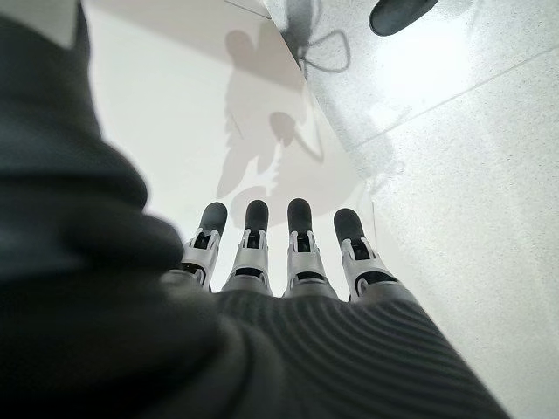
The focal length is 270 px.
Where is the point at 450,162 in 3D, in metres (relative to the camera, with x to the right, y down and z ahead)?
(0.370, -0.060, 0.546)

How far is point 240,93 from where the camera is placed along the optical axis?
0.252m

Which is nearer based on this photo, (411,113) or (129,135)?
(129,135)

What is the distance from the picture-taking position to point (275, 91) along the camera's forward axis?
0.340 meters

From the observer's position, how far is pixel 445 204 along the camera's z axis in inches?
22.73

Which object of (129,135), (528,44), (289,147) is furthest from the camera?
(528,44)

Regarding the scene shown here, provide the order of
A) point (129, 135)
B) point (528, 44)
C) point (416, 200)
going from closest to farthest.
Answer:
point (129, 135) < point (528, 44) < point (416, 200)

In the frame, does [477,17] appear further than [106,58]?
Yes

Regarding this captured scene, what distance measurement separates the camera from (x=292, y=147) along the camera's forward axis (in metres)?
0.309

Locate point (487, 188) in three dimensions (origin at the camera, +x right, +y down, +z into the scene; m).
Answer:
(0.439, -0.010, 0.543)

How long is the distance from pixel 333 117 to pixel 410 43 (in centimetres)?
17.5

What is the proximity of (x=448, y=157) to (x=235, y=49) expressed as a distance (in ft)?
1.559

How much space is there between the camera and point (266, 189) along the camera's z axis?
0.725ft

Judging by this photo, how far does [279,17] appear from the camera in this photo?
539 mm

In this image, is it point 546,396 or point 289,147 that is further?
point 546,396

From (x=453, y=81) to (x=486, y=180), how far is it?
20.0 centimetres

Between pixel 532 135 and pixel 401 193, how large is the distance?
226 mm

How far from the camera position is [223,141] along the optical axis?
19.4 cm

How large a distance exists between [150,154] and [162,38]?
98 millimetres

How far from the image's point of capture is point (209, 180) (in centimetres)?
16.5

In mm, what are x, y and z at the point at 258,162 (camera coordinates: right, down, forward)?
(-3, -26, 227)

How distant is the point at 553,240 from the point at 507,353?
1.019 feet

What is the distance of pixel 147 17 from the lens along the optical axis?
18.2 cm
